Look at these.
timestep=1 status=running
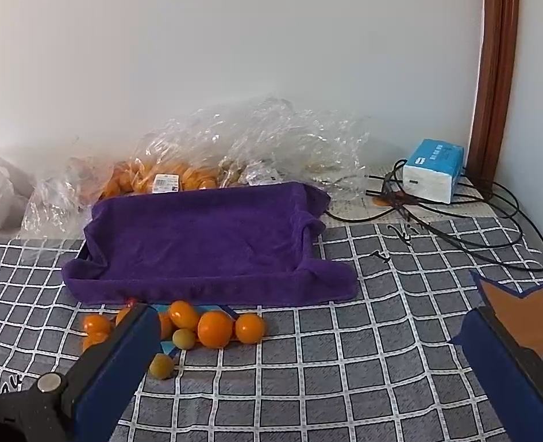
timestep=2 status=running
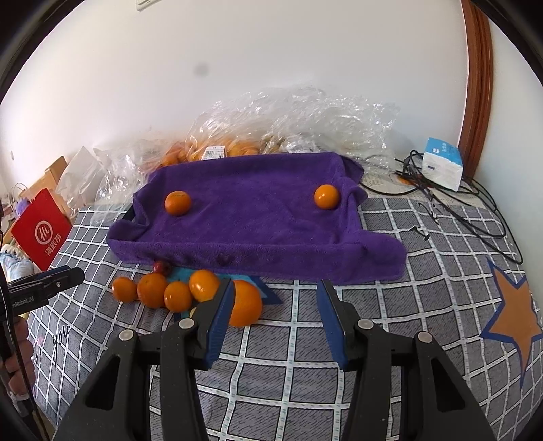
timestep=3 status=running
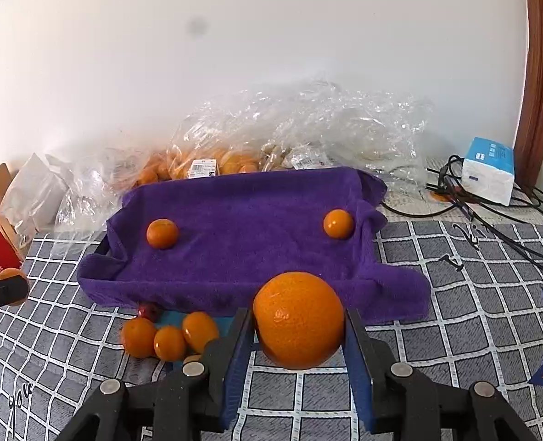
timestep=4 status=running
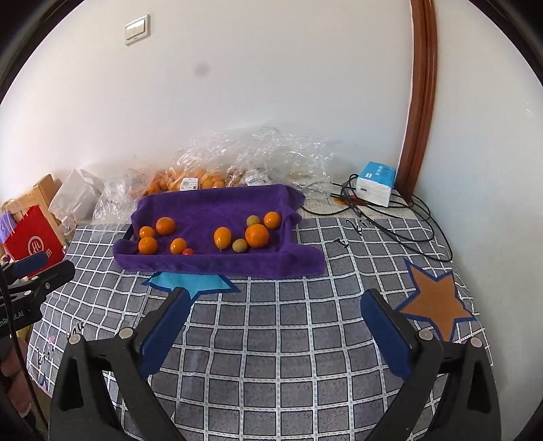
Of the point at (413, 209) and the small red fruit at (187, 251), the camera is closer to the small red fruit at (187, 251).
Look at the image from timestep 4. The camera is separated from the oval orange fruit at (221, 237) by 35.1 centimetres.
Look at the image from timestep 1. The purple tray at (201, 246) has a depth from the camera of 50.6 centimetres.
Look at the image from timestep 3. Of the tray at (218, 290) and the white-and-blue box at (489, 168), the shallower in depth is the tray.
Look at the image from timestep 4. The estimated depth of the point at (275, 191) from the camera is 45.4 centimetres.
